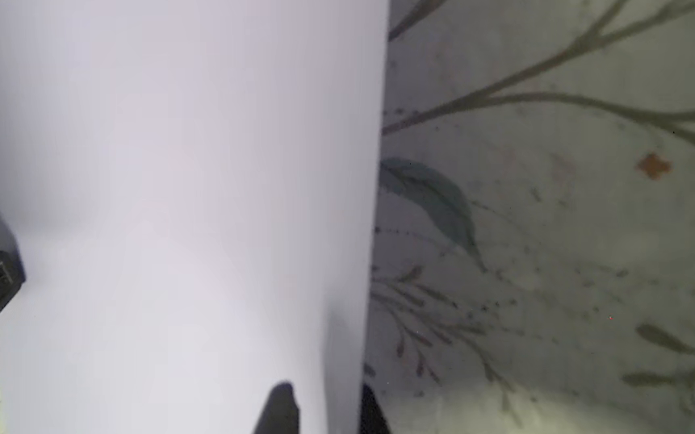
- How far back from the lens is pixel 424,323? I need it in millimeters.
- ~123 mm
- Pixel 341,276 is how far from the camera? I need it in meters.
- ~0.129 m
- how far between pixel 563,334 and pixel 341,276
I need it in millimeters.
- ~47 mm
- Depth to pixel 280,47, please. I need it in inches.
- ~4.6 in
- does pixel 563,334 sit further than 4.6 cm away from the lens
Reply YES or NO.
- YES
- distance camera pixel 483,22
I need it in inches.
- ~3.9 in
